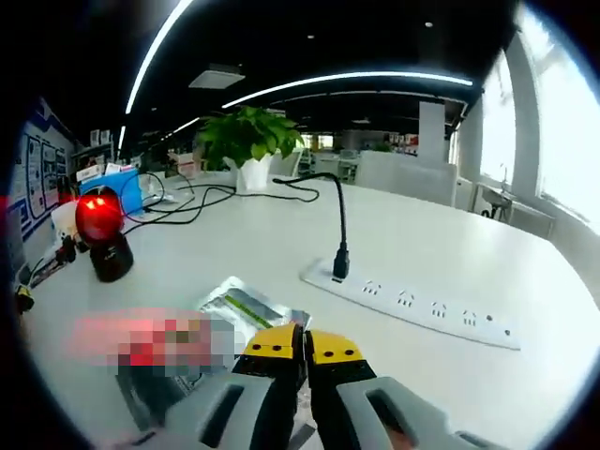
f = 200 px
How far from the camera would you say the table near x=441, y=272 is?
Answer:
24 cm
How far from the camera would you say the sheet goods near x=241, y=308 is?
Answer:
16 cm
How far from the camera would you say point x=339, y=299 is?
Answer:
20 cm
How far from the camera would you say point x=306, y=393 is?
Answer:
10 cm
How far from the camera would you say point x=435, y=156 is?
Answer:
397 cm
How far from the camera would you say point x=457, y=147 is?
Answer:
381 cm
